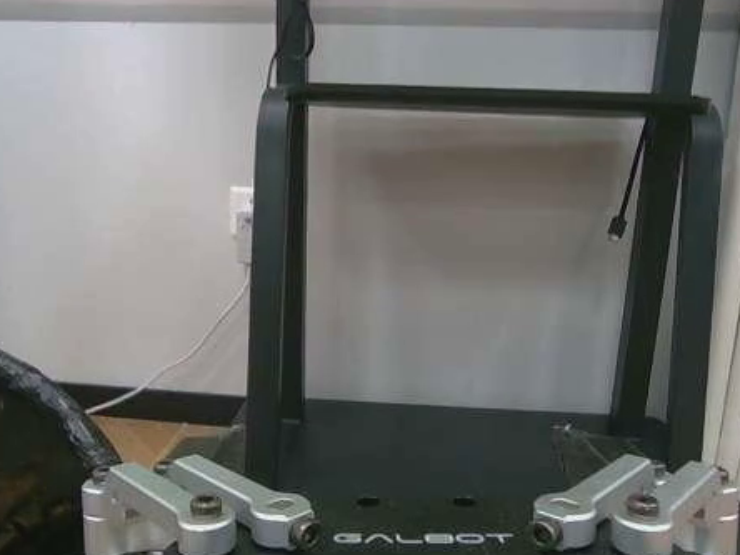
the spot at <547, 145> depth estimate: 101.4 cm
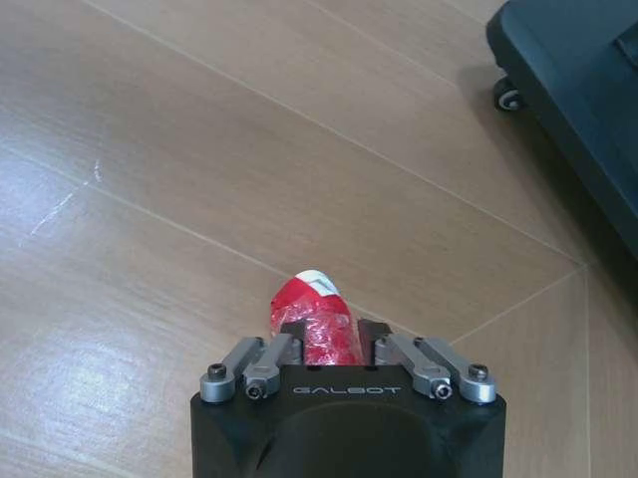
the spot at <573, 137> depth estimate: 32.7 cm
